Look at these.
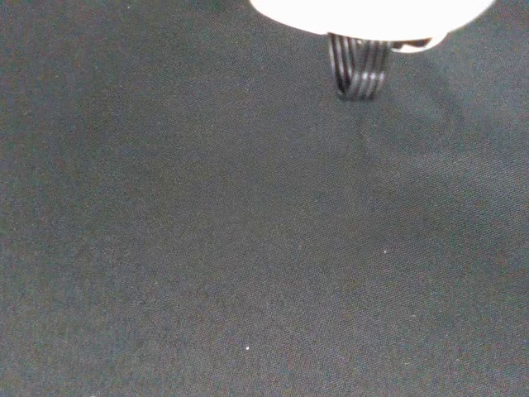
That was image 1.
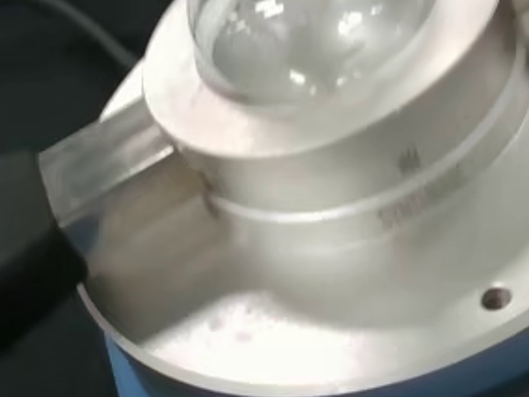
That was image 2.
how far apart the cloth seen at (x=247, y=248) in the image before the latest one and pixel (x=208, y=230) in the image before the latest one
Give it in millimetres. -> 19
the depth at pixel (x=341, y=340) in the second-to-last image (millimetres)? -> 209
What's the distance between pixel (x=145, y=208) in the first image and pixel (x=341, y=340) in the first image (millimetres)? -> 101
